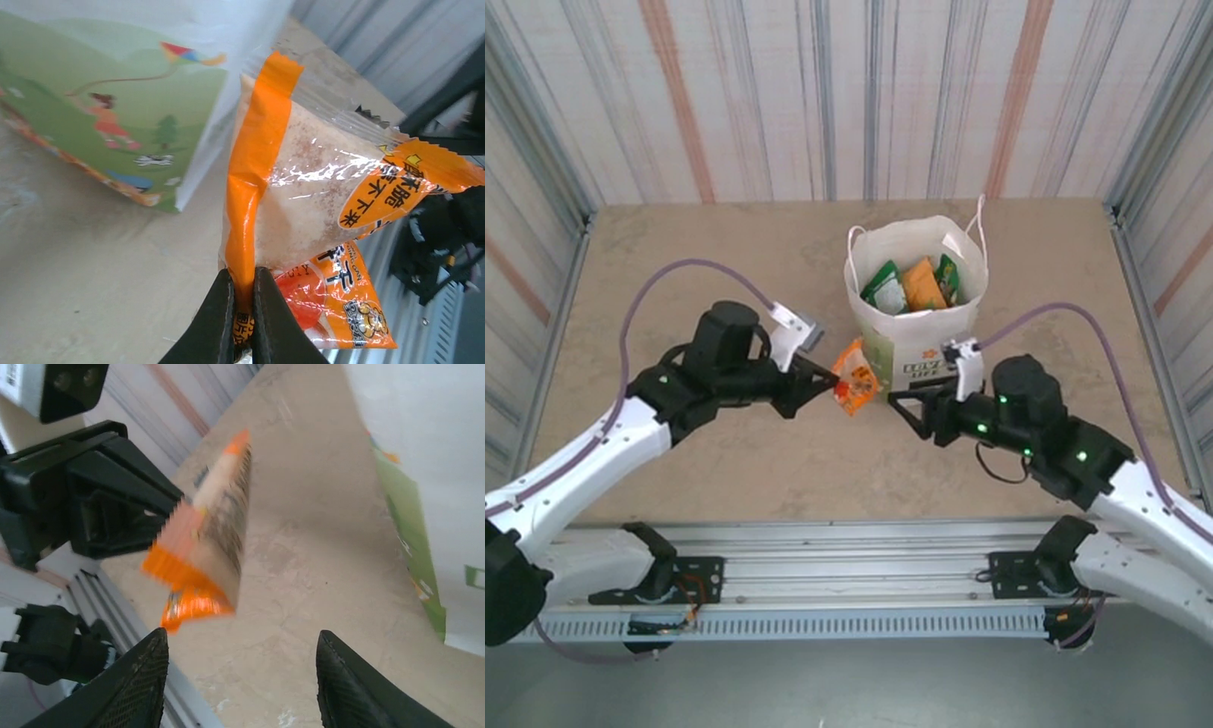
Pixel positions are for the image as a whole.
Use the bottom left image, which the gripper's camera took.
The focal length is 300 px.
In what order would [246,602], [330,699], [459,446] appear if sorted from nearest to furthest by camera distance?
[330,699] → [459,446] → [246,602]

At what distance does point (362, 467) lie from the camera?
41.2 centimetres

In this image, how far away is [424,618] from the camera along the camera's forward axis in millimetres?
275

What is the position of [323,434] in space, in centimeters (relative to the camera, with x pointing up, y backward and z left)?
(18.4, -49.7, -13.8)

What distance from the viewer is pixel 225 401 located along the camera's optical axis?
0.815 meters

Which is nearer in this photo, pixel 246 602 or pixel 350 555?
pixel 350 555

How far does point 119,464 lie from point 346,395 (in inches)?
18.94

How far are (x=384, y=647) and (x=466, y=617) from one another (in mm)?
86

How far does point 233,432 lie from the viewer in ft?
2.199

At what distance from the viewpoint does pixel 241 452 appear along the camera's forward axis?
13.2 centimetres

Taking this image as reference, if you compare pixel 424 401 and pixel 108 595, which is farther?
pixel 108 595

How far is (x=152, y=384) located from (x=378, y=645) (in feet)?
2.318

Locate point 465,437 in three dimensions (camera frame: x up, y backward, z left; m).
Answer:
(0.038, -0.104, -0.079)

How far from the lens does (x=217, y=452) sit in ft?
2.168

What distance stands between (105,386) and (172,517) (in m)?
0.671

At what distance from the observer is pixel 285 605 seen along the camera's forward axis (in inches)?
14.30

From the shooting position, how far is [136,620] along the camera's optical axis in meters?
0.508
